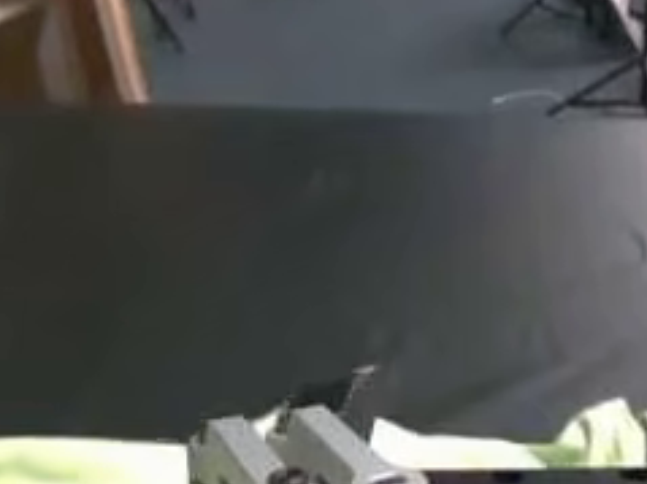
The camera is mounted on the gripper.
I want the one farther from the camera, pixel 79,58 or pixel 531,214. Pixel 79,58
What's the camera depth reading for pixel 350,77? 309.7 centimeters
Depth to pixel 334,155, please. 56.4 centimeters
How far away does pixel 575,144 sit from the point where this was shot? 54.0 centimeters
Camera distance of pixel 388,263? 45.1 centimeters
